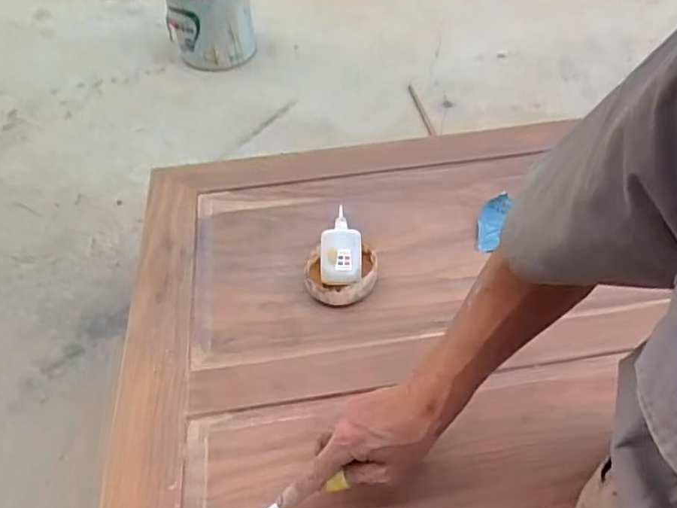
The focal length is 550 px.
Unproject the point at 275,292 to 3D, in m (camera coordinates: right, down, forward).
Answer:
(-0.086, 0.052, 0.748)

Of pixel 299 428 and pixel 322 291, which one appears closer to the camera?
pixel 299 428

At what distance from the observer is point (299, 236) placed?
32.88 inches

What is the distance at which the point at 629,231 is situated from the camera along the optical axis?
0.289m

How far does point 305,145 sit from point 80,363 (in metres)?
1.472

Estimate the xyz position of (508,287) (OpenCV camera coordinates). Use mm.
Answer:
(139, 28, 449)

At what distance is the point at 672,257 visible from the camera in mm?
287

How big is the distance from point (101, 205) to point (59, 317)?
515 millimetres

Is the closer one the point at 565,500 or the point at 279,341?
the point at 565,500

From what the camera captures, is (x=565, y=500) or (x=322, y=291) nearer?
(x=565, y=500)

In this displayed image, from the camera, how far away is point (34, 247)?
165.2 cm

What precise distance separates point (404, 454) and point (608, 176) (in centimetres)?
30.0

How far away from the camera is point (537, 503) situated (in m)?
0.529

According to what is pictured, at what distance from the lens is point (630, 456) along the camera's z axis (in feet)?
1.151

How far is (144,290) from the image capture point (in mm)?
779

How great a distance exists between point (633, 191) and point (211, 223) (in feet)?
2.324

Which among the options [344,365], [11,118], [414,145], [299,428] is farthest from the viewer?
[11,118]

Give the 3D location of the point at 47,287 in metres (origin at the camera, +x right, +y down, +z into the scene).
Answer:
(-0.790, 0.090, 1.488)

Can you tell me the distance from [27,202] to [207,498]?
1.623 metres

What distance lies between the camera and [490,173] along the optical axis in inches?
37.07

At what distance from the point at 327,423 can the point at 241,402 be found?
103 millimetres

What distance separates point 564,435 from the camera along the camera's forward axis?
1.897 feet

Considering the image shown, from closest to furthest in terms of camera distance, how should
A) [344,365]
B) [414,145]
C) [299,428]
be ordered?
[299,428], [344,365], [414,145]
